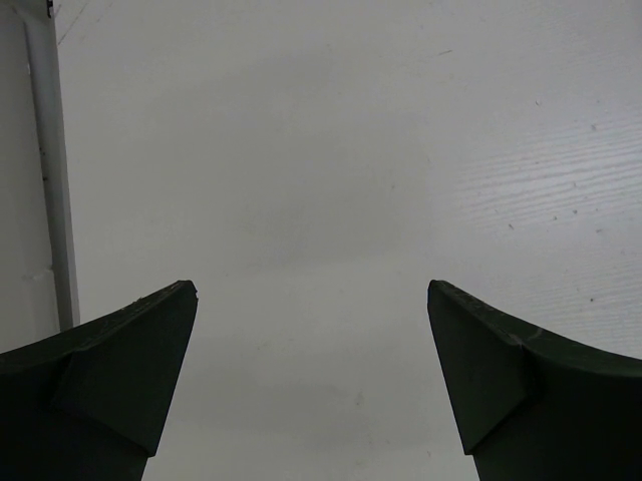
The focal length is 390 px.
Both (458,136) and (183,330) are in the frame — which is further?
(458,136)

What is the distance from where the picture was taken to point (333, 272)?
0.326 meters

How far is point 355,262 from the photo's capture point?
32.1 cm

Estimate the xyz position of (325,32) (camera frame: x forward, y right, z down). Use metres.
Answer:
(0.341, 0.001, -0.187)

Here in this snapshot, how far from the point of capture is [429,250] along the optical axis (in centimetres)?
30.5

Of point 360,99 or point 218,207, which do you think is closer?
point 360,99

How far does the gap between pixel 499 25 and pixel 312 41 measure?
0.152m

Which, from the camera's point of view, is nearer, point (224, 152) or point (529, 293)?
point (529, 293)

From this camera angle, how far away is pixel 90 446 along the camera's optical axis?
86mm

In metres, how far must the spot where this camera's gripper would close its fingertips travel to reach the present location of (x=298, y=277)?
0.186

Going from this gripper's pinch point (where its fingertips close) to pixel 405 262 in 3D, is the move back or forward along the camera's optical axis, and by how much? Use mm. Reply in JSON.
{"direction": "forward", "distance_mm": 161}

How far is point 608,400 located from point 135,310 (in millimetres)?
109

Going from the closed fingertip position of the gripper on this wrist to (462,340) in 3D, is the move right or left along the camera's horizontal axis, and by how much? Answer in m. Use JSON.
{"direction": "right", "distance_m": 0.046}

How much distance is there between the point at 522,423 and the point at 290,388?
273mm

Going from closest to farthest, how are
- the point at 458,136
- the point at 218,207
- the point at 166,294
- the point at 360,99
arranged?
the point at 166,294
the point at 458,136
the point at 360,99
the point at 218,207

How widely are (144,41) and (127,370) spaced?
15.97 inches

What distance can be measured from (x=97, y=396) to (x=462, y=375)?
95 mm

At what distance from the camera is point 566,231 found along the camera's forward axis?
10.97 inches

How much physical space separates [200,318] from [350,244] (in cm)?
15.6

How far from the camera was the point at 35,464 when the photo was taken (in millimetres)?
72

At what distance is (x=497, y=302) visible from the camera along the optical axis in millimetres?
289

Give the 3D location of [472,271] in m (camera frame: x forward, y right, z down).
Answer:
(0.295, 0.112, 0.019)

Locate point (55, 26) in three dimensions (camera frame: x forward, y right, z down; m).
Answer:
(0.436, -0.301, -0.247)

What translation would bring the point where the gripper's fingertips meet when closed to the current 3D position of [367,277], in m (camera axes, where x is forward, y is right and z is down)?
(0.168, 0.041, 0.009)

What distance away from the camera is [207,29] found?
1.237 feet

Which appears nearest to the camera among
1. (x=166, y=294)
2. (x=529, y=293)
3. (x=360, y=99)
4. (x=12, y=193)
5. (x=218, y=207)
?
(x=166, y=294)

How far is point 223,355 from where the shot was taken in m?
0.351
